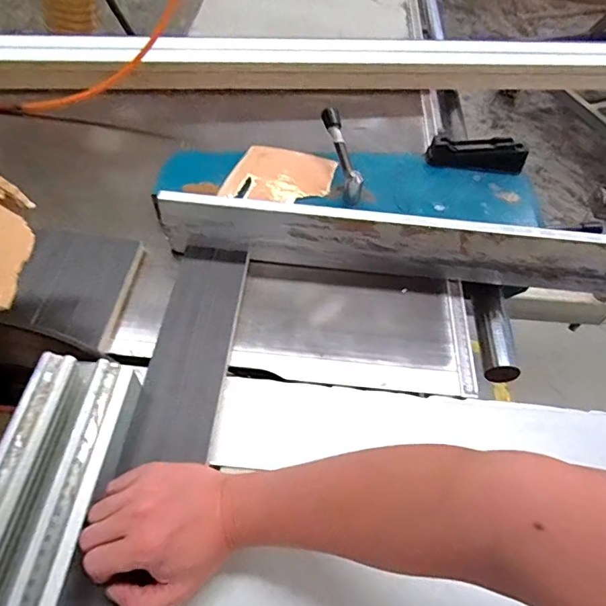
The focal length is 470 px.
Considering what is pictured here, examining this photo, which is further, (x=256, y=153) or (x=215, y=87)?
(x=215, y=87)

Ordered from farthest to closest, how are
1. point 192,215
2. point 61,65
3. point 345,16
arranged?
1. point 345,16
2. point 61,65
3. point 192,215

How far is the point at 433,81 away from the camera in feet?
3.045

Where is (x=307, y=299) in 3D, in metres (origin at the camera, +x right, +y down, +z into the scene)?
(0.006, -0.004, 0.601)

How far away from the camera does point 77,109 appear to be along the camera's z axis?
2.709ft

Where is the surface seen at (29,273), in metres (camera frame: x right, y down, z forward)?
(-0.342, -0.036, 0.592)

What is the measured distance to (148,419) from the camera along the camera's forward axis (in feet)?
1.563

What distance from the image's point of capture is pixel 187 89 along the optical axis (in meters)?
0.860

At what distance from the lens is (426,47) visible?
35.58 inches

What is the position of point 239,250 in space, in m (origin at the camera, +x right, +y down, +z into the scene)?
(-0.083, -0.068, 0.622)

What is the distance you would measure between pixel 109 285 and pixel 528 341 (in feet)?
4.424

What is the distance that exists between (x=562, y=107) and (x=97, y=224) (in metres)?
2.420

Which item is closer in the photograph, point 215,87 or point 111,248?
point 111,248

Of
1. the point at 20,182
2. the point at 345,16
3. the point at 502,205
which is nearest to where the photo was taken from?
the point at 502,205

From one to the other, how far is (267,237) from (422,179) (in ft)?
0.822

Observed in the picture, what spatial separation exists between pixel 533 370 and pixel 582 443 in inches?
41.70

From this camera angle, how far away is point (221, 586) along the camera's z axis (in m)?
0.414

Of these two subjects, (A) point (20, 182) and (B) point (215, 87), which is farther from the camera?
(B) point (215, 87)

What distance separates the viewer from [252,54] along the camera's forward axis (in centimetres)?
88.1

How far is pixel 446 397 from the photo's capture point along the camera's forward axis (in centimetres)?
53.2

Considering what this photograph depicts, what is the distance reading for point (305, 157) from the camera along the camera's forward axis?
26.57 inches

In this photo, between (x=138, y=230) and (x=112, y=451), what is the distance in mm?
318

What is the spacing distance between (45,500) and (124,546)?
8.1 centimetres
